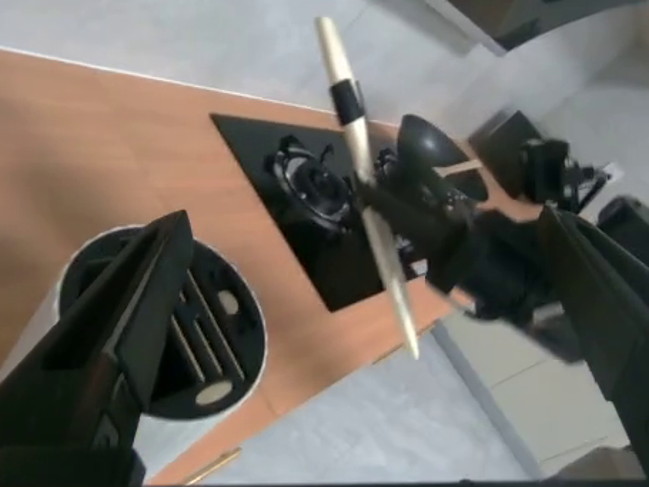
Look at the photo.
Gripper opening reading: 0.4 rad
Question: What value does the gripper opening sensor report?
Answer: 0.4 rad

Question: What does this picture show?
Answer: A tilted view of a kitchen counter from a robot's wrist, with dark robotic parts, a pale stick and cooking equipment in view.

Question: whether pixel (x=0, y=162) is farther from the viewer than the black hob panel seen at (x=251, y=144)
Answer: no

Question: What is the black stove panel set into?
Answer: The orange-brown countertop

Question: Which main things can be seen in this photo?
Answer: A stove, a wok, a countertop, a round holder, a pale stick and robot grippers

